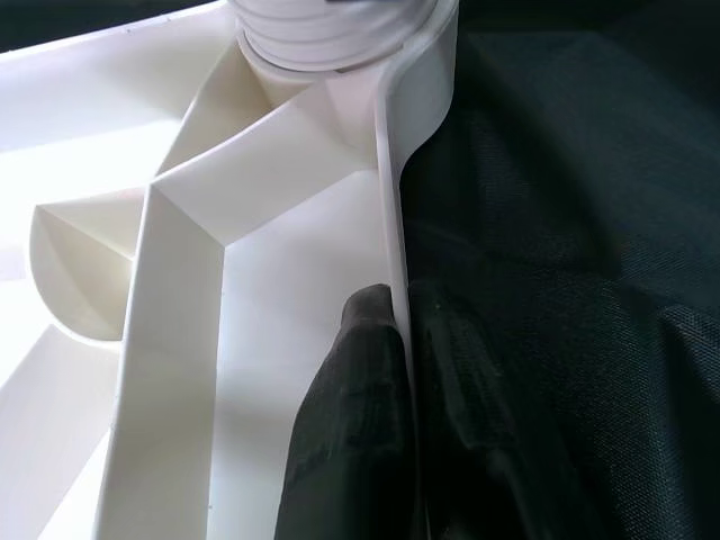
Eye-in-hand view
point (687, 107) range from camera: 5.1 in
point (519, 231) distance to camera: 4.9 in
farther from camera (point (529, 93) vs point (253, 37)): Point (529, 93)
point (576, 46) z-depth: 5.8 in
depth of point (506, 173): 5.2 in
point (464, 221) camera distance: 5.1 in
